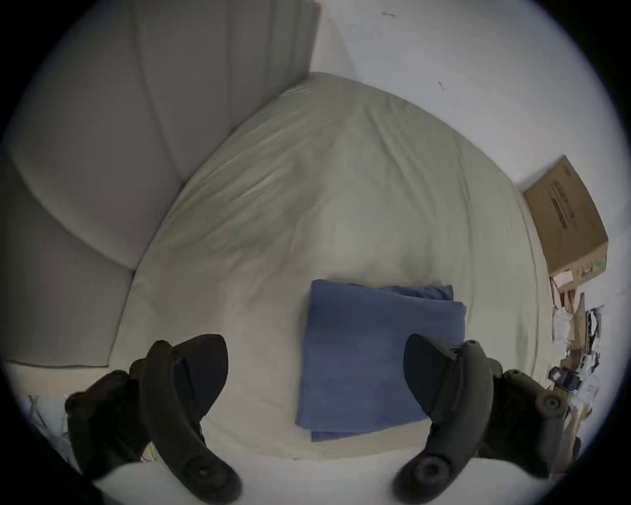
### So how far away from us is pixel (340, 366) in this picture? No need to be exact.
178 mm.

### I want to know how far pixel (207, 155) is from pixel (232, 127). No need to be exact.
I'd say 90 mm.

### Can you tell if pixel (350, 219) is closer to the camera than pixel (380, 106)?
Yes.

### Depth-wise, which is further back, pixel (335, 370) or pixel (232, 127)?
Pixel (232, 127), it's more distant.

